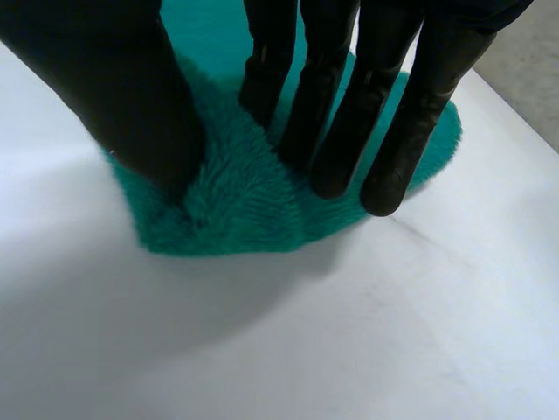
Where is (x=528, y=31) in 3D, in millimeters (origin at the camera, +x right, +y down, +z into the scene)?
(392, -272, 529)

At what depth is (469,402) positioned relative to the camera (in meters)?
0.147

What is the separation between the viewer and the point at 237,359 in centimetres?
11.0

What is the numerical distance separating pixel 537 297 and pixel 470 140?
17.5 cm

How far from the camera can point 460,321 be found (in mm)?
175

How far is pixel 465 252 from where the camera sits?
0.708ft

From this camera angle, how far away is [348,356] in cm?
13.1

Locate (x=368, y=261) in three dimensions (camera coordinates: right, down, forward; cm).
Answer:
(4.5, 2.6, 16.8)

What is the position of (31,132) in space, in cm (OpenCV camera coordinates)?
(-8.8, -2.7, 12.2)

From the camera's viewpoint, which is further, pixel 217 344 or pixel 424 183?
pixel 424 183

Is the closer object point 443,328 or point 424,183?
point 443,328

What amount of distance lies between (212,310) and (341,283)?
0.199ft

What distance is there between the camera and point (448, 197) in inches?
9.74

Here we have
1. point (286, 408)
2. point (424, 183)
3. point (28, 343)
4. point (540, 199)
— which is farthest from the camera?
point (540, 199)

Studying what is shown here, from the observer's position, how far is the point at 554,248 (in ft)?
0.950

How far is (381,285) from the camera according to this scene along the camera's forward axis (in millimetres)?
162

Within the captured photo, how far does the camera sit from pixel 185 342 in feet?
0.349

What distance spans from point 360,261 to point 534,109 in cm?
56.4

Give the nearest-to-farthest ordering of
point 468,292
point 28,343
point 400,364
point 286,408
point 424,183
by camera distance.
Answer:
point 28,343, point 286,408, point 400,364, point 468,292, point 424,183

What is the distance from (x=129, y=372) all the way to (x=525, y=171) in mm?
432

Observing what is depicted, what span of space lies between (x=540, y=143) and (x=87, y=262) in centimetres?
61.5

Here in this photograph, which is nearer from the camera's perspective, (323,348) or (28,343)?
(28,343)

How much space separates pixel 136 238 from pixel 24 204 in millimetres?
35
